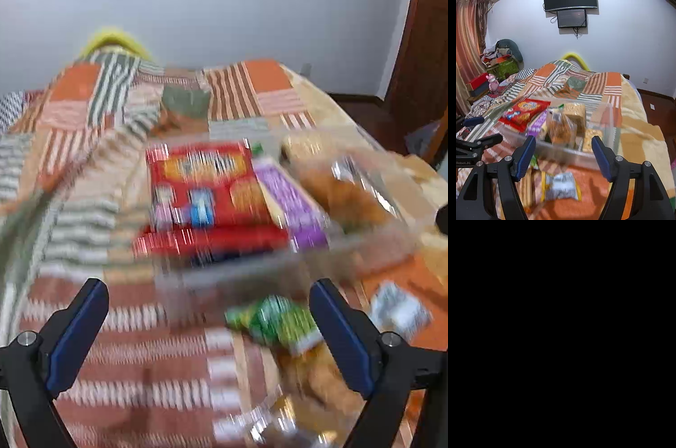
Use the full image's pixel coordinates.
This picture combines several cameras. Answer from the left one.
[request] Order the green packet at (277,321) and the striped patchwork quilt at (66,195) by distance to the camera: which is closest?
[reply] the green packet
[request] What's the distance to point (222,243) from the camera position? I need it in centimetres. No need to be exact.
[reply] 16 centimetres
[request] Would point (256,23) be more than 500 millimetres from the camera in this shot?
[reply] yep
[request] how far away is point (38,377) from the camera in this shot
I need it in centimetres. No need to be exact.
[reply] 5 centimetres
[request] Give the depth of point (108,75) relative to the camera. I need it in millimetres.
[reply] 599 millimetres
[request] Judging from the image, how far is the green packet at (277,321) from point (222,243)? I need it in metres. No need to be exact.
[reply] 0.07 metres
